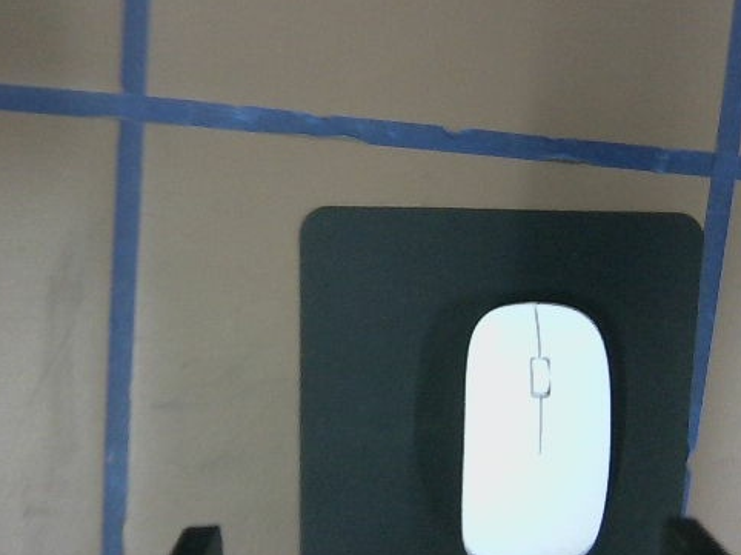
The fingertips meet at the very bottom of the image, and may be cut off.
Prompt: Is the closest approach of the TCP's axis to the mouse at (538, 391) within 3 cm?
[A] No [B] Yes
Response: A

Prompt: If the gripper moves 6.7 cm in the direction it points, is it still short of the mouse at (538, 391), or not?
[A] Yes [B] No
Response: A

